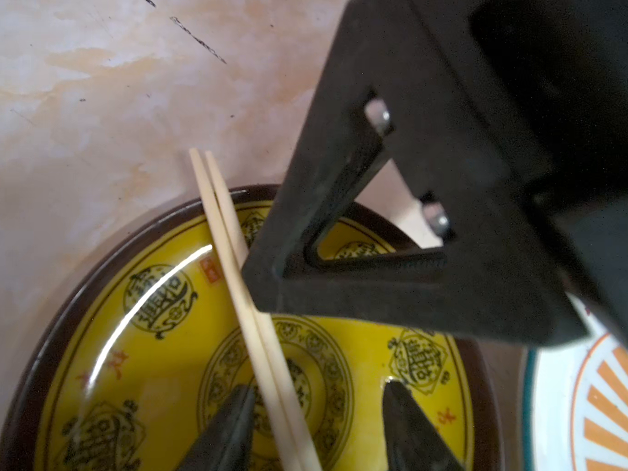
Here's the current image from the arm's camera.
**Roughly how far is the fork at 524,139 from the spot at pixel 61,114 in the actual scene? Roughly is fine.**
This image doesn't seem to have a fork in it.

**Roughly how far is the spot at pixel 34,48 from the spot at pixel 458,383 in the actual scene? Roughly is fine.**
About 9 inches, straight-line.

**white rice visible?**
No.

**What distance separates the yellow plate at 158,381 from the camera? Roughly is fine.**
I'd say 4 inches.

